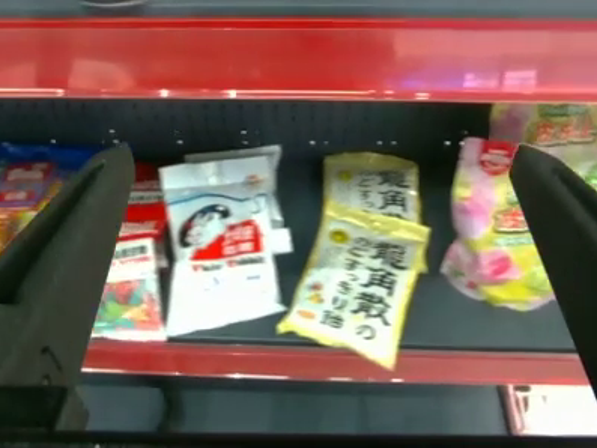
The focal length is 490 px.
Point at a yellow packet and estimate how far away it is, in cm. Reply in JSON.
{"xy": [352, 296], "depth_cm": 57.9}
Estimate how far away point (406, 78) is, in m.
0.261
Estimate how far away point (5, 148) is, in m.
0.733
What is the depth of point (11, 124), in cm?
73.3
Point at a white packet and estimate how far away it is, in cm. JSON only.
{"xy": [226, 292], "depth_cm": 58.5}
